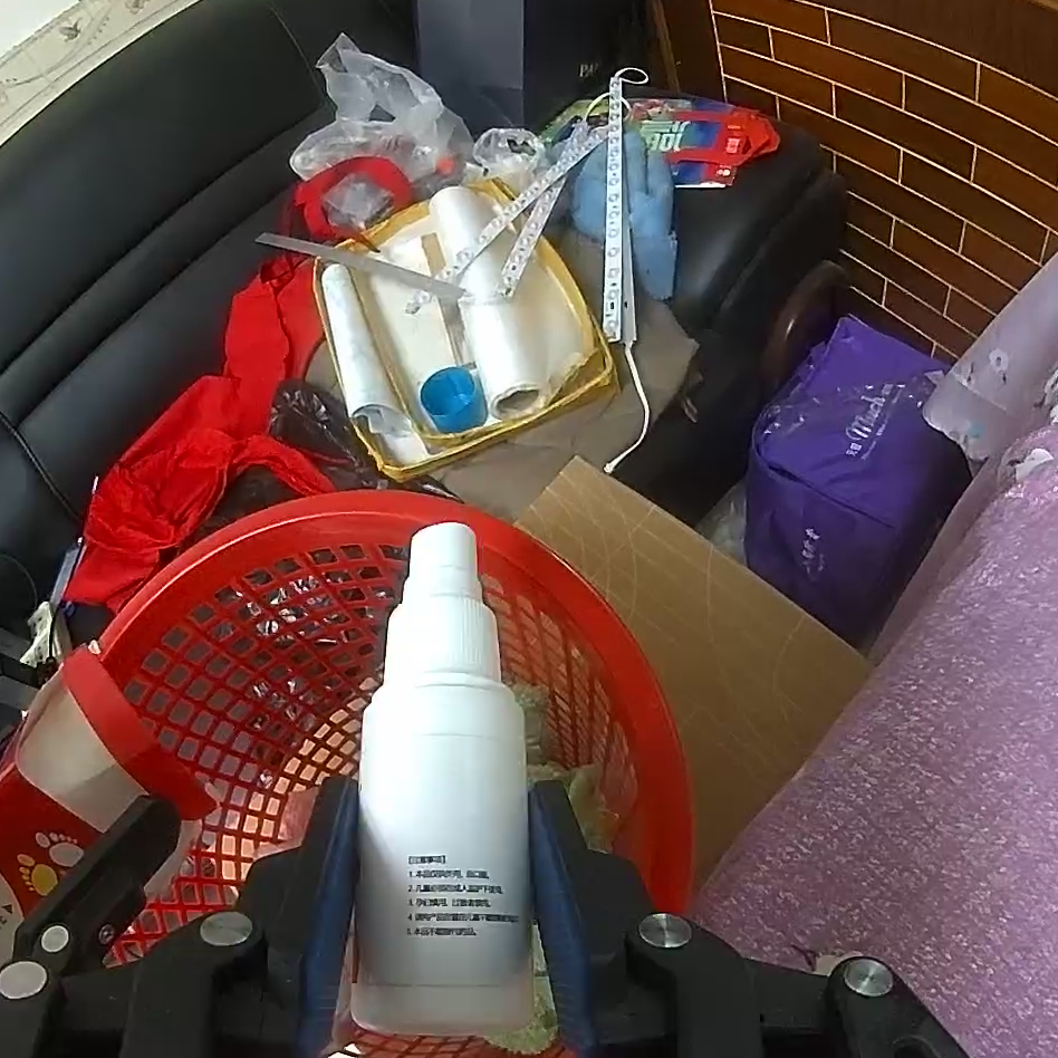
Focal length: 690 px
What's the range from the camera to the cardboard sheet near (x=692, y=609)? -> That's 13.6 inches.
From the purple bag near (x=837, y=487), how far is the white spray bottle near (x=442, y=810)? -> Looks like 31.1 inches.
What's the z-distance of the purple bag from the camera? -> Roughly 27.8 inches.
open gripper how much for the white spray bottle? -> 1.2 inches
